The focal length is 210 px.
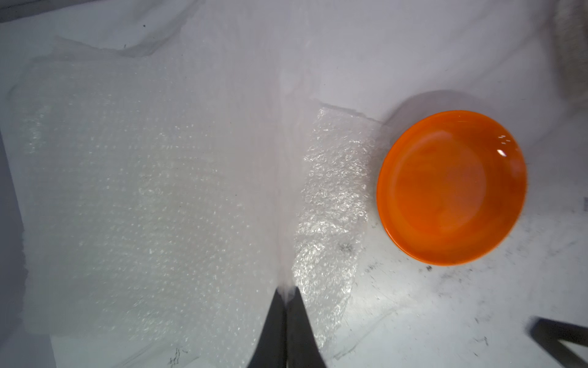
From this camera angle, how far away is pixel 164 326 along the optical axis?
263mm

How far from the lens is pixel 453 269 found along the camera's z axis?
23.9 centimetres

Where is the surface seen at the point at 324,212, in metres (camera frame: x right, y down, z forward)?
(0.039, 0.035, 0.242)

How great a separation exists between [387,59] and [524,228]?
23.5 cm

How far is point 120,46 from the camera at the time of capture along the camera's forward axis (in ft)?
0.801

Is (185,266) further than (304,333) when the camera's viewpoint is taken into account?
Yes

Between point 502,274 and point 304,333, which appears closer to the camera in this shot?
point 304,333

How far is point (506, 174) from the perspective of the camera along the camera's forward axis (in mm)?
214

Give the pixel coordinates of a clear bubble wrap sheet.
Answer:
(143,191)

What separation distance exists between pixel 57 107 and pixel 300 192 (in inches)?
12.40

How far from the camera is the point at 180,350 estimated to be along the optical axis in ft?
0.868

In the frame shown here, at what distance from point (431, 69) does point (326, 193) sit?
17.1 cm

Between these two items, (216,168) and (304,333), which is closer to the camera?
(304,333)

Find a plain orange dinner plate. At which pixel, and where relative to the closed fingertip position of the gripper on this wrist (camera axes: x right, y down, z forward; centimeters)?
[452, 188], offset (17.7, -4.3, 13.1)

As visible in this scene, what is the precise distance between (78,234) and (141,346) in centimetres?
15.8

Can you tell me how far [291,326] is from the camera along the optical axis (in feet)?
0.230

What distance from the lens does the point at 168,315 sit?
0.262 m

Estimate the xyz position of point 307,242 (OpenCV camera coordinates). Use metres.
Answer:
(0.020, 0.069, 0.246)

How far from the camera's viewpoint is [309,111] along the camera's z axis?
236 mm
